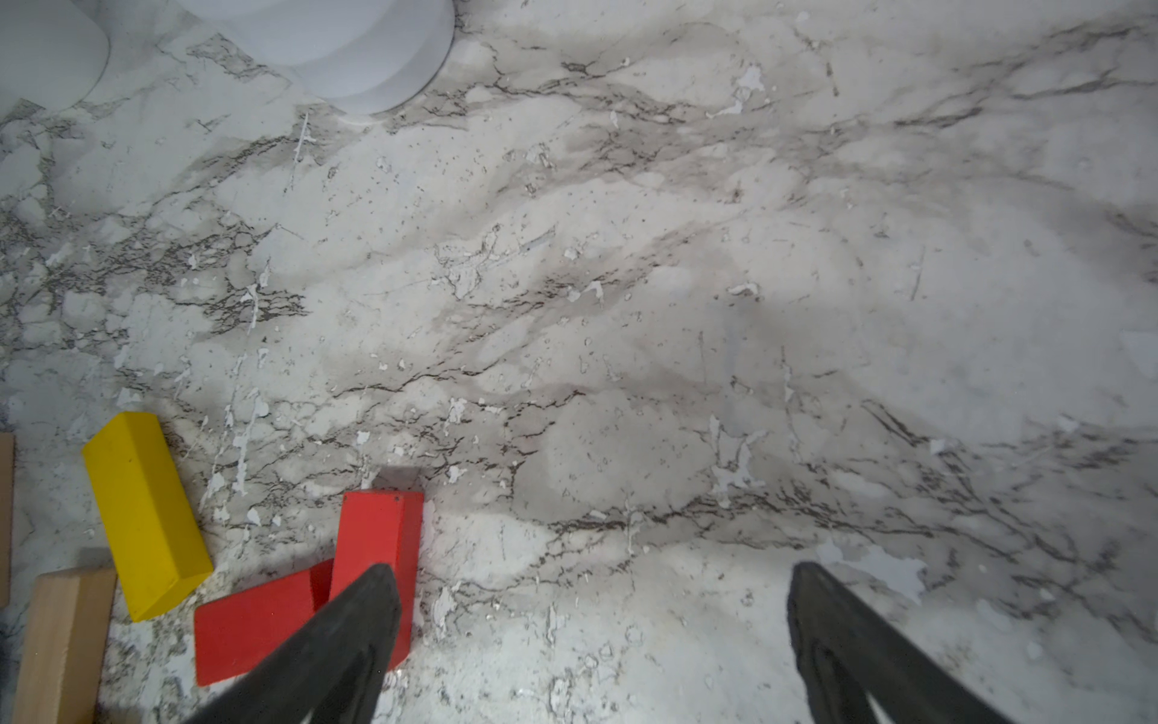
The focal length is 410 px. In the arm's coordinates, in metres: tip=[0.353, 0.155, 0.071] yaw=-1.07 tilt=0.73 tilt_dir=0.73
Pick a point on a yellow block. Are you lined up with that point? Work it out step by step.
Yellow block: pixel (151, 526)
Where the gripper would land if lowered straight down: (616, 542)
Offset right in the image ≈ -0.213 m
Offset up in the image ≈ -0.001 m
Image right, in the arm's axes = (cos(yaw), sin(yaw)) = (cos(-1.07), sin(-1.07)) = (0.480, -0.877)
Image up, in the arm's axes = (-sin(yaw), cos(yaw)) = (0.877, 0.480)
Move = offset right · image right + offset up · image up = -0.213 · (0.480, -0.877) + (-0.001) · (0.877, 0.480) = (-0.103, 0.186) m
Goal = tip + move = (0.353, 0.155) + (-0.103, 0.186) = (0.250, 0.341) m
Distance to move = √((-0.103)² + 0.186²) = 0.213 m
Lined up (within 0.02 m)? 0.213 ≥ 0.02, so no
